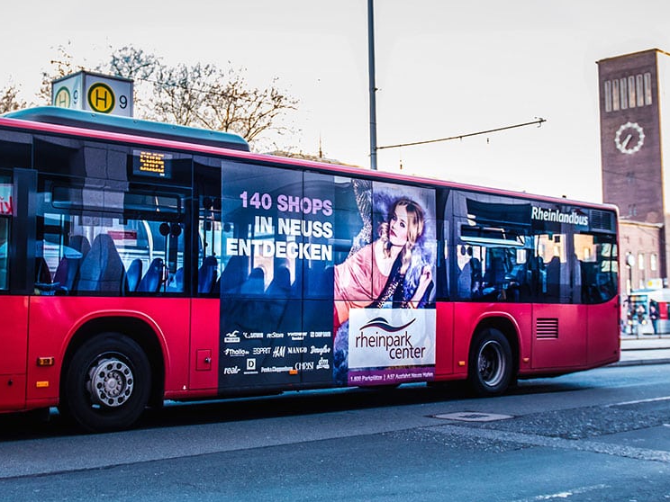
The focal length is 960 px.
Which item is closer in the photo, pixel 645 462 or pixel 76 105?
pixel 645 462

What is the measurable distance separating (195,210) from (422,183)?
4075 mm

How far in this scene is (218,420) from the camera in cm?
1107

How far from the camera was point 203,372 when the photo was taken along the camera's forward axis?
10475mm

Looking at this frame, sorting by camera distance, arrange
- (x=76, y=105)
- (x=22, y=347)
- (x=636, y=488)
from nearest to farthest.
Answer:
(x=636, y=488) < (x=22, y=347) < (x=76, y=105)

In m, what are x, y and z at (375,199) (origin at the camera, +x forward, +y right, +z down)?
(12.84, 0.53, -0.69)

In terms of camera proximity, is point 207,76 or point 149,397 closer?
point 149,397

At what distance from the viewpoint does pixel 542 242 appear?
597 inches

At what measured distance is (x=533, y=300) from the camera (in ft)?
49.1

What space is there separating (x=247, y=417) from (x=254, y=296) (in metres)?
1.51

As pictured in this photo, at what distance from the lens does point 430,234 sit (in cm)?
1351

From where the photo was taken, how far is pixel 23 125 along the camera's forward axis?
930cm

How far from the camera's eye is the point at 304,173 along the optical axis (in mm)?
11938

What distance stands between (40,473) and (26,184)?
3.10 metres

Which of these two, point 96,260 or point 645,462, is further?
point 96,260

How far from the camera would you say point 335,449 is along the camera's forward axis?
8.71 m

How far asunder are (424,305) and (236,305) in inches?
133

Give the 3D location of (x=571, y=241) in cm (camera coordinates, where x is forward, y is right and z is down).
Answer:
(1578, 387, -16)

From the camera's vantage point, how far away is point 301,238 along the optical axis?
11752mm

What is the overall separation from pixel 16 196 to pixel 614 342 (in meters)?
10.8

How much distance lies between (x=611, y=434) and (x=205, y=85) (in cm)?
2488

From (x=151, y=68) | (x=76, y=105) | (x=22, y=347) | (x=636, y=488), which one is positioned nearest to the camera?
(x=636, y=488)

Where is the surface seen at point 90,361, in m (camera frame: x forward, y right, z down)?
(9.62, -2.46, 1.11)
